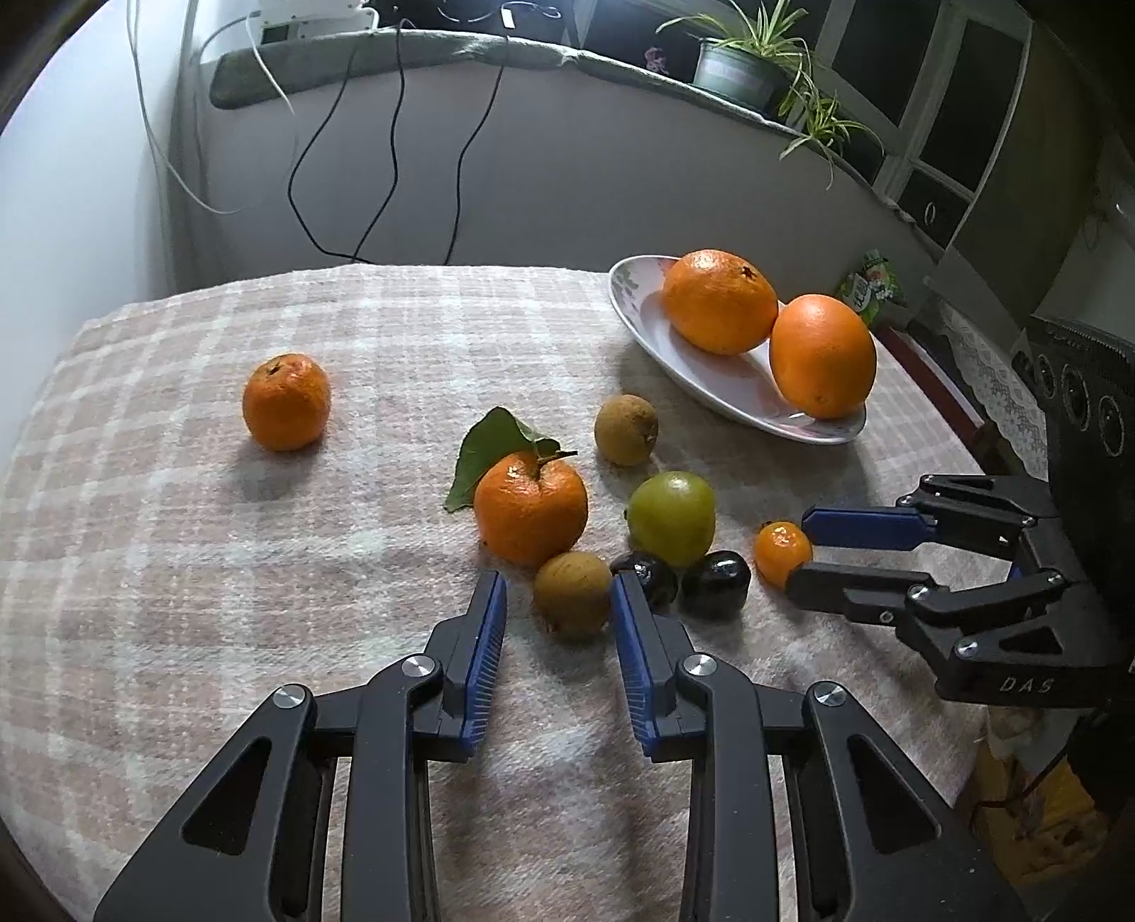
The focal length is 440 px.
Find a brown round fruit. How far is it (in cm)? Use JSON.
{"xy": [628, 420], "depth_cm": 17.5}
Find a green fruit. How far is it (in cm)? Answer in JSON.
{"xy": [672, 520], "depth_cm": 14.6}
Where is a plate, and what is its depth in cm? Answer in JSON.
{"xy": [735, 385], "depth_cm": 24.6}
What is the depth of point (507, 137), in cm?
41.9
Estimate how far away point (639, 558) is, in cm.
14.3
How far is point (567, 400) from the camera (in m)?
0.209
